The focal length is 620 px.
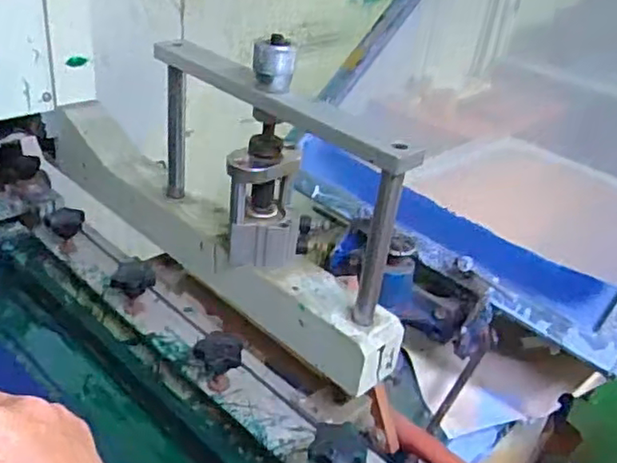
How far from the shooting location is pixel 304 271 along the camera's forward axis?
0.66 m

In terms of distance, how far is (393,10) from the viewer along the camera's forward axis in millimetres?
1460

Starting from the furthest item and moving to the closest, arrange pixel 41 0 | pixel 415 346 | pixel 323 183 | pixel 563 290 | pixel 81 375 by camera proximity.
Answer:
pixel 323 183 → pixel 415 346 → pixel 563 290 → pixel 41 0 → pixel 81 375

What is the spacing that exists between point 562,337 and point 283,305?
1.897 ft

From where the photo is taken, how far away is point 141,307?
70.8 centimetres

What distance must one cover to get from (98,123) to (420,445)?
58.7 centimetres

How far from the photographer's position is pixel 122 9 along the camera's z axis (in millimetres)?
1445

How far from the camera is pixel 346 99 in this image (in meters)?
1.44

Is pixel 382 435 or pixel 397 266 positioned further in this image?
pixel 397 266

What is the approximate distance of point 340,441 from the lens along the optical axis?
1.690 ft

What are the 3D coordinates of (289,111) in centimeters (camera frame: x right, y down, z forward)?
(-1.7, -10.9, 56.8)

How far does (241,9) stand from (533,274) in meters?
1.05

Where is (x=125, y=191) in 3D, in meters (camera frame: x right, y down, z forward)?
(-0.234, -0.052, 0.797)

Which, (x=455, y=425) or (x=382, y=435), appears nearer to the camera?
(x=382, y=435)

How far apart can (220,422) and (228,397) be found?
0.096 feet

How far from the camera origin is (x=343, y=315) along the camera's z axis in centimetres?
59.3

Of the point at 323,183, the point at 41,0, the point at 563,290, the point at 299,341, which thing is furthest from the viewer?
the point at 323,183

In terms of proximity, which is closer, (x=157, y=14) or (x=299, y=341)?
(x=299, y=341)

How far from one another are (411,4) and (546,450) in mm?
1293

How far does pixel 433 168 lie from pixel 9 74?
4.122ft

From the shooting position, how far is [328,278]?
654mm

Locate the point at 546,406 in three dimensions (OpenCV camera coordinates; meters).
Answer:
(0.446, 0.329, 1.171)

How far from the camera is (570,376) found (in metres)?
1.19
